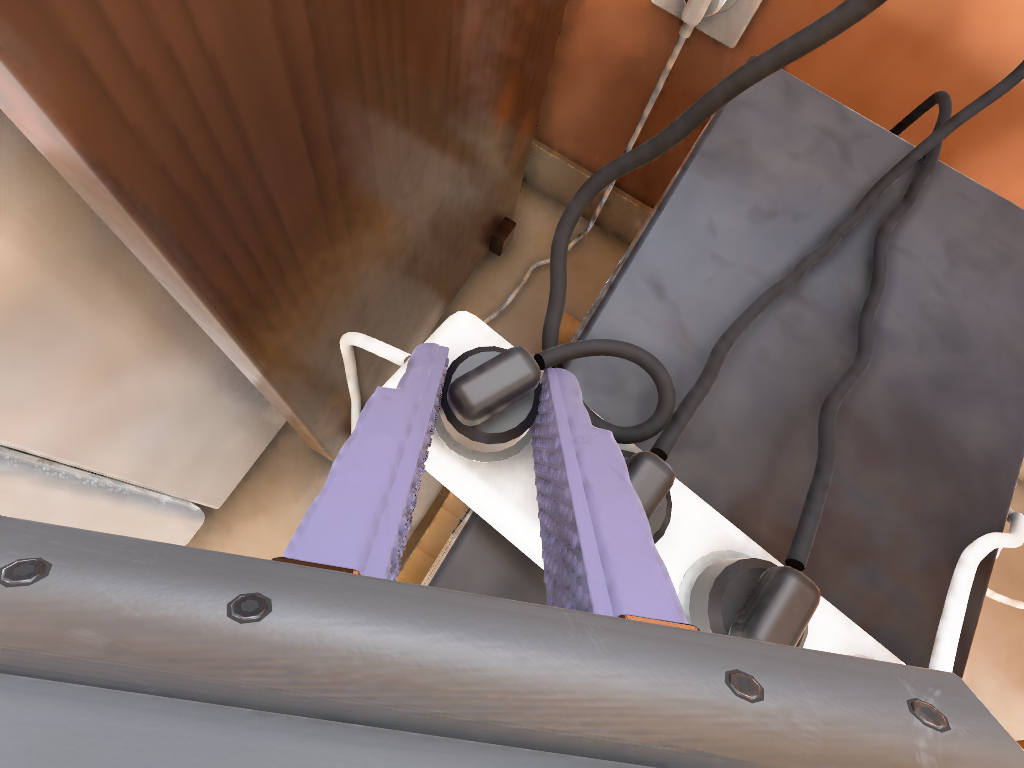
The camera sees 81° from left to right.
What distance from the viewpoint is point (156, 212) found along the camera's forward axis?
21.6cm

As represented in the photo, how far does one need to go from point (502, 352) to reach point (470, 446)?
0.118 ft

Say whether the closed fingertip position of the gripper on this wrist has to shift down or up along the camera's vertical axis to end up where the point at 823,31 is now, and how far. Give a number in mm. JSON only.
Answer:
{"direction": "up", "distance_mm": 89}

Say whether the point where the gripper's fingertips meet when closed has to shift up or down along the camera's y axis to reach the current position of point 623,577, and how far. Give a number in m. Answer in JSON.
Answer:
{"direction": "down", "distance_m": 0.032}

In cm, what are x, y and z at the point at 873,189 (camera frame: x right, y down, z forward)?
(18.3, -9.8, 30.6)

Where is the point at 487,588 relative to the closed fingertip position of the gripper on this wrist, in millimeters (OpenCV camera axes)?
(-2, 77, 25)

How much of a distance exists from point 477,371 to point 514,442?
0.03m

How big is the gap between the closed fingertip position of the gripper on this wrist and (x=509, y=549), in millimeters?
71

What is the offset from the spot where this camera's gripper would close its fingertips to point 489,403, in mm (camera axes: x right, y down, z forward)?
(0, 4, -26)

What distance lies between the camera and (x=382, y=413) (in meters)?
0.14

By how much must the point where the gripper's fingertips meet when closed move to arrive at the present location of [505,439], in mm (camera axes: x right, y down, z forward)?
(5, 16, -13)

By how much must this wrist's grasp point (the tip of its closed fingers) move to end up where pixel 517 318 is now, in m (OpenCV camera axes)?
(0.014, -0.085, 0.562)

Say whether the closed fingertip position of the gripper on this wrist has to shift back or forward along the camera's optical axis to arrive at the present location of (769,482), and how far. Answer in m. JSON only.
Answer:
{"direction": "forward", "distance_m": 0.054}

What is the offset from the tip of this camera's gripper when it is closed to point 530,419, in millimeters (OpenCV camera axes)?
(13, 10, -10)

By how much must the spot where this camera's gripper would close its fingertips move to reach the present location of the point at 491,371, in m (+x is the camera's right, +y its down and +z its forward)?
(0.001, -0.005, -0.024)

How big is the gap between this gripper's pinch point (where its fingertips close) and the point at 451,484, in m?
0.04

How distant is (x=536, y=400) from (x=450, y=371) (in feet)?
0.10

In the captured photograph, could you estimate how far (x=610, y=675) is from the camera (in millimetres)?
70

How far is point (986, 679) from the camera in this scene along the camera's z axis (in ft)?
2.35

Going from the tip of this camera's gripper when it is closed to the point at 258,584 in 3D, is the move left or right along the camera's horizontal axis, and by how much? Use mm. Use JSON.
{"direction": "left", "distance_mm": 23}
